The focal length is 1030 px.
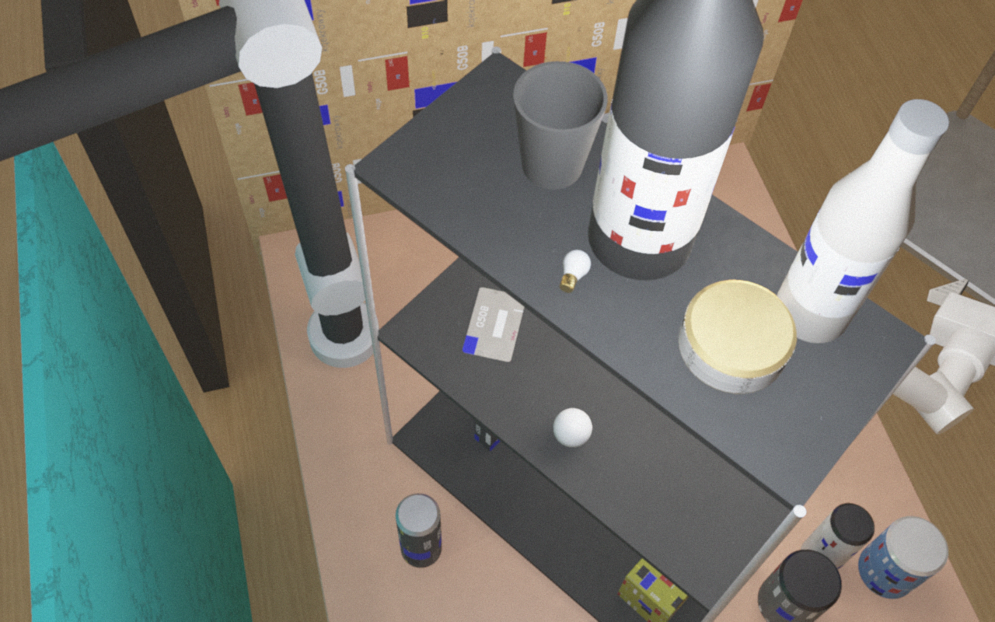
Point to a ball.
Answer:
(572, 428)

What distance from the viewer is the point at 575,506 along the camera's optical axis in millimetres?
1346

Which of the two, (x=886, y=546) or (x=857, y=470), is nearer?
(x=886, y=546)

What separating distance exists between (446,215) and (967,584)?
191.8 cm

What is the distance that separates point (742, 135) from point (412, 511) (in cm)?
85.3

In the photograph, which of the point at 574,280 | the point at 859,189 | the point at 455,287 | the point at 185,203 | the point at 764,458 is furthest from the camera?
the point at 185,203

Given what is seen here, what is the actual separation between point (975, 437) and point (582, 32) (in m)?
1.66

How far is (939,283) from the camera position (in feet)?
8.82

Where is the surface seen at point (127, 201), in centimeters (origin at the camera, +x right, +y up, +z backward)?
(-65.3, 19.3, -181.3)

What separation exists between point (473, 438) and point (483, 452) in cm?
2.4

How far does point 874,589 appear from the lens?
4.257 ft

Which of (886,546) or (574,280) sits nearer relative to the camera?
(574,280)

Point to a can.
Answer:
(842, 533)

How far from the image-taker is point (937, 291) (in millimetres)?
1414

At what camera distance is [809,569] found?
3.970 feet

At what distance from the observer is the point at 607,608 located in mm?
1280

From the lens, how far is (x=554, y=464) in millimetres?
1064

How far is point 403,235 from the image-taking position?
156.6 centimetres

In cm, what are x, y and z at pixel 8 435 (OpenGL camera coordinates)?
(-113.8, -29.0, -239.2)
